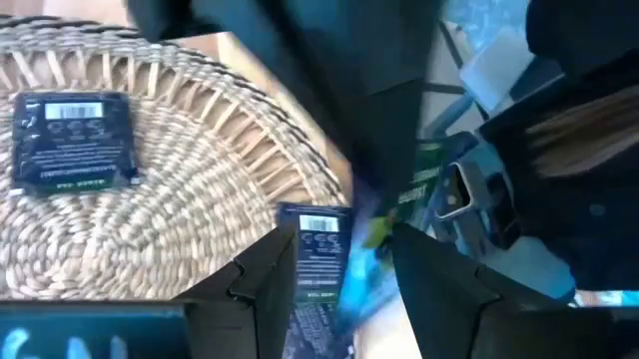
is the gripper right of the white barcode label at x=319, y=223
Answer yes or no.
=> yes
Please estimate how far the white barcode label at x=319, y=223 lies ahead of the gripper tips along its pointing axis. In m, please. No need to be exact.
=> Approx. 0.13 metres.
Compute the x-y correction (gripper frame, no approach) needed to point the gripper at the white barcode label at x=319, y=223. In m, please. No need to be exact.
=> Left by 0.01 metres, down by 0.06 metres.
